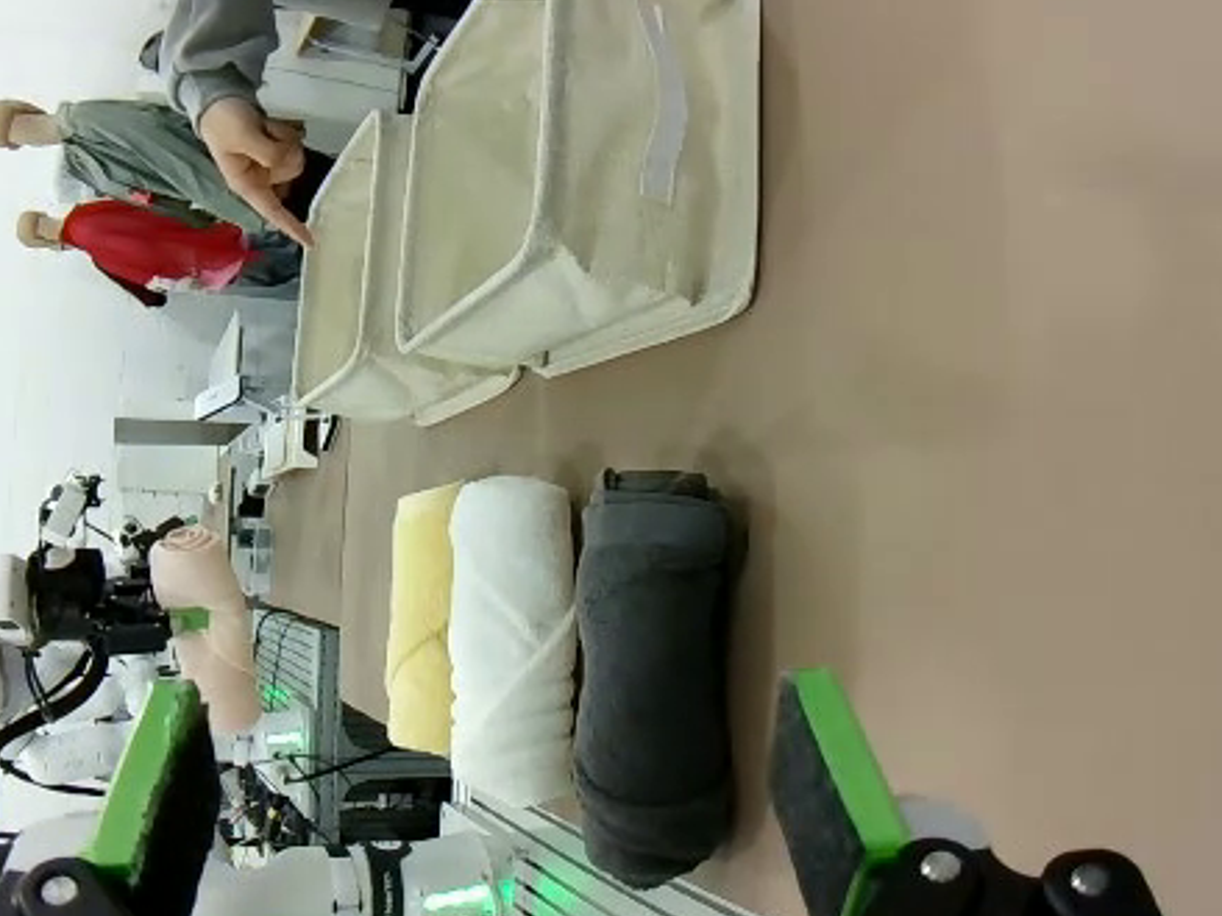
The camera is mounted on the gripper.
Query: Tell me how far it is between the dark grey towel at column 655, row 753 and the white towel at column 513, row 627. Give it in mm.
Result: They're about 186 mm apart.
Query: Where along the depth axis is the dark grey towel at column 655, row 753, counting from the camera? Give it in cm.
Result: About 46.9 cm.
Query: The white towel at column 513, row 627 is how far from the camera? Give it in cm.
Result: It's 64.0 cm away.
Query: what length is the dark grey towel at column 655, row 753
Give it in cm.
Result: Probably 21.0 cm.
